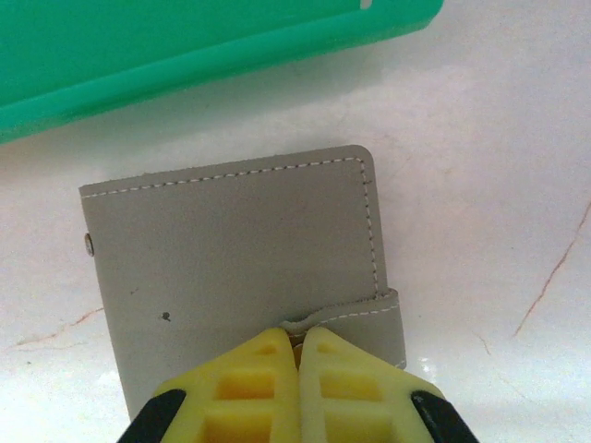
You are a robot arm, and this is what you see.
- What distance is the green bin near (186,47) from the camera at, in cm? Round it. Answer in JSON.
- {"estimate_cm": 7}
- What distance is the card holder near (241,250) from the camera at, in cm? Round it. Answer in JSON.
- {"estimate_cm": 9}
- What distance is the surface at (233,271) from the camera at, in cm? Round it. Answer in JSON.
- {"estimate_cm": 9}
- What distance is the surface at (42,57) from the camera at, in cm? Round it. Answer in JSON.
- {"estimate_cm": 7}
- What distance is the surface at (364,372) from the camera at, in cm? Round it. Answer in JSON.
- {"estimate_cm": 7}
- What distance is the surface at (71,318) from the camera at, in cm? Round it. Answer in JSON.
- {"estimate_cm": 11}
